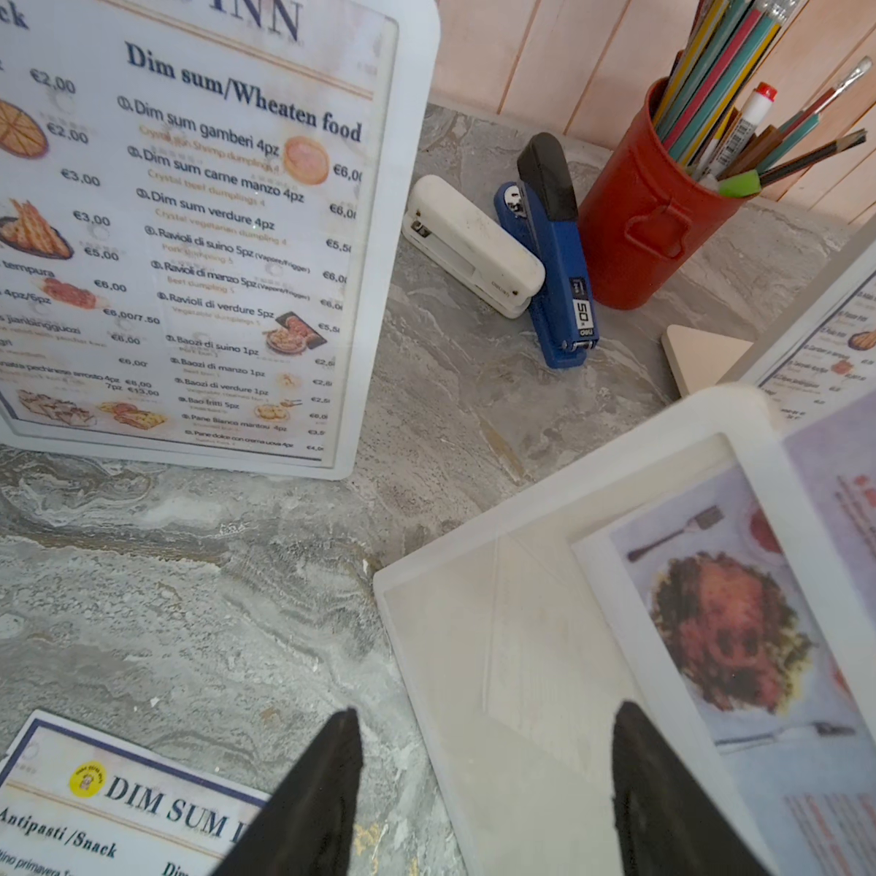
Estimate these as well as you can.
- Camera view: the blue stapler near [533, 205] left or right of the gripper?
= right
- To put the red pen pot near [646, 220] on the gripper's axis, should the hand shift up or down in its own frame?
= up
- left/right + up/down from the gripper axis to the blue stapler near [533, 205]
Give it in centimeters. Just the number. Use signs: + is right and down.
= [3.5, -7.4]
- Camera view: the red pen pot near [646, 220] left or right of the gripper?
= right
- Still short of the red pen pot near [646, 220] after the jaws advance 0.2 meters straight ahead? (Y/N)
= Y
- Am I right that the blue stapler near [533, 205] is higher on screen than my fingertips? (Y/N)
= Y
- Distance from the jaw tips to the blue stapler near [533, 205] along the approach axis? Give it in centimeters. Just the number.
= 32.1
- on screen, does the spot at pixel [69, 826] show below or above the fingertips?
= below
